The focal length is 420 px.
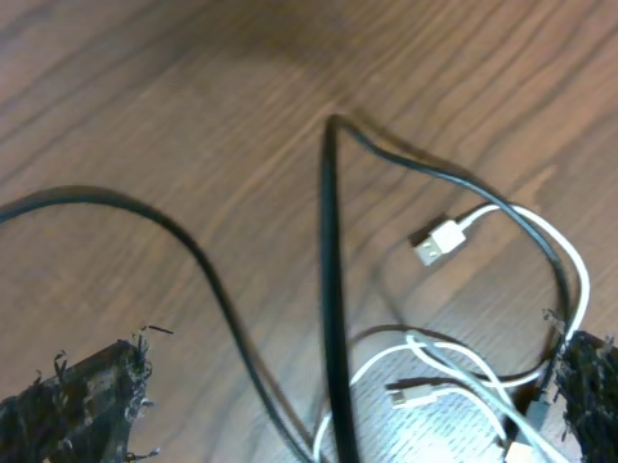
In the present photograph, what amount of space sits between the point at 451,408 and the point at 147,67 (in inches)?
9.80

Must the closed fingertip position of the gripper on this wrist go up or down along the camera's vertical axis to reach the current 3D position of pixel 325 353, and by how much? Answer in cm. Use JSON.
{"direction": "down", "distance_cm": 3.3}

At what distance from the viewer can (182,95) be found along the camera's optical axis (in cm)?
21.9

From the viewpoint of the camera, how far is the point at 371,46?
8.54 inches

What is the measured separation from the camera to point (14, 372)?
9.16 inches

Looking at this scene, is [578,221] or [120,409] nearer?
[120,409]

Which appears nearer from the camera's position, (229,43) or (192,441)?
(229,43)

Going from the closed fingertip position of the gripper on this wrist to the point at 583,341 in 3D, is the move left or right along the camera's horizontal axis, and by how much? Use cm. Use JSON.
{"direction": "right", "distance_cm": 5.0}

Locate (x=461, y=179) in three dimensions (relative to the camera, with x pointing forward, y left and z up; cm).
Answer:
(22.2, -8.4, 2.8)

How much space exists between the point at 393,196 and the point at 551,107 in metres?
0.101

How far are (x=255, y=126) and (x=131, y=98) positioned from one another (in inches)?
2.50

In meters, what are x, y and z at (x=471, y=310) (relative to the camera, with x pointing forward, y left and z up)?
(0.231, -0.093, -0.045)

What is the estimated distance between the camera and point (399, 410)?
0.236 m

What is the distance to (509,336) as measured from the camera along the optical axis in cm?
23.2

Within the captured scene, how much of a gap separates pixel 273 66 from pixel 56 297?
0.166m

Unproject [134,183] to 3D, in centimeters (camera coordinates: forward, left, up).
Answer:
(22.3, 9.0, 2.5)

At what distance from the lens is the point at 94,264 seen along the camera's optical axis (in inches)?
8.94

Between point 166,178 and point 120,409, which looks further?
point 166,178

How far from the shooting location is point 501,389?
0.771ft

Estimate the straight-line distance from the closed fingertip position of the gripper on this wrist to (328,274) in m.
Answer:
0.133

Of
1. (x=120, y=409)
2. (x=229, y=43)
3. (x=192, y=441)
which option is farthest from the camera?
(x=192, y=441)

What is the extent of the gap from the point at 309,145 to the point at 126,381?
156 millimetres

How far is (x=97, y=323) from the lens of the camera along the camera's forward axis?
0.230 meters

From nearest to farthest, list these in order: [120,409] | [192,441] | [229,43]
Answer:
[120,409] < [229,43] < [192,441]

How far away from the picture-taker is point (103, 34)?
0.707 feet

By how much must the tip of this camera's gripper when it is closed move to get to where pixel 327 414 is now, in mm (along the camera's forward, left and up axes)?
(141, -4, -69)

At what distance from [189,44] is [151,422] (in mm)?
203
